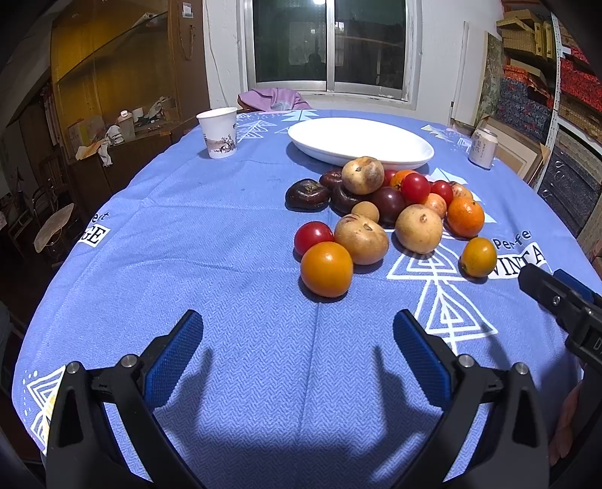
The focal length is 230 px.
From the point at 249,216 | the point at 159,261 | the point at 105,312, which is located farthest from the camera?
the point at 249,216

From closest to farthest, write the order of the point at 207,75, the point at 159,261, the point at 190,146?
the point at 159,261 → the point at 190,146 → the point at 207,75

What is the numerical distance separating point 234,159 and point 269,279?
268 millimetres

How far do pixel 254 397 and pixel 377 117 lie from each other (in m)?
0.732

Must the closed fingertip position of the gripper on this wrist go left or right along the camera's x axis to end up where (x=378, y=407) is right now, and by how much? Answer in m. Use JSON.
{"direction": "right", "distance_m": 0.046}

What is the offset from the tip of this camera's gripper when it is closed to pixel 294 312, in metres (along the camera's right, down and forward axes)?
(-0.002, 0.010, 0.024)

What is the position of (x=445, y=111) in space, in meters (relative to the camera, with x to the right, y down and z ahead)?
(1.035, -0.955, 1.163)

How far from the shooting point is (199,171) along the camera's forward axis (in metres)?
0.330

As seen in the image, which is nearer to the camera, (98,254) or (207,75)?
(98,254)

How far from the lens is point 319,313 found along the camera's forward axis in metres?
0.153

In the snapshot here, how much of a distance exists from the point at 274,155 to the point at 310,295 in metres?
0.281

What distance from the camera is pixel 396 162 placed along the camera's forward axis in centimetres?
26.6

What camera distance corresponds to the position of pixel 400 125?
55.9cm

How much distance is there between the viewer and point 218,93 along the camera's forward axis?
1226 mm

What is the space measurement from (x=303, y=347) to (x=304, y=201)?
0.150m

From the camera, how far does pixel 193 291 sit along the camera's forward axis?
16.7 cm

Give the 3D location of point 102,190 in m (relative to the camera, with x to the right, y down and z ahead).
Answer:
(-1.268, -0.372, 1.076)

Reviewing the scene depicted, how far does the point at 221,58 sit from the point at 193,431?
5.520 ft

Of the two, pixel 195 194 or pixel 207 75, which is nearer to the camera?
pixel 195 194

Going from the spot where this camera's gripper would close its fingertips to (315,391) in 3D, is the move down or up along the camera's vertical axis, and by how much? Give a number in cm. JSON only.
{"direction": "down", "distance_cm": 4.7}

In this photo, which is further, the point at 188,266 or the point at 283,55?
the point at 283,55

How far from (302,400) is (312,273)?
0.264 feet

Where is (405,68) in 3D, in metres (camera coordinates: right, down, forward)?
(0.741, -1.231, 1.099)

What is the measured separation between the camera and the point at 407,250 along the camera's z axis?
20.0 cm

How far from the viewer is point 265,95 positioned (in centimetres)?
104.6

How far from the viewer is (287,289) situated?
169 mm

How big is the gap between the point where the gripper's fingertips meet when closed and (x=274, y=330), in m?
0.028
